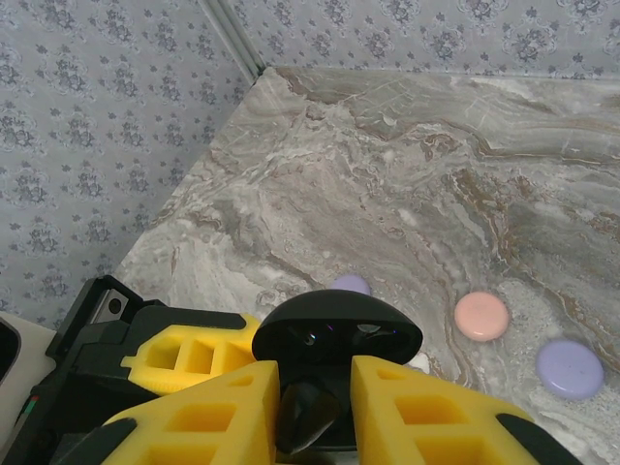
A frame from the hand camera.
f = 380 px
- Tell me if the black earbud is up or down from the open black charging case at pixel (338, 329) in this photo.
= down
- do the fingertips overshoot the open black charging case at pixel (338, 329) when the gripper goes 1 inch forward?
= yes
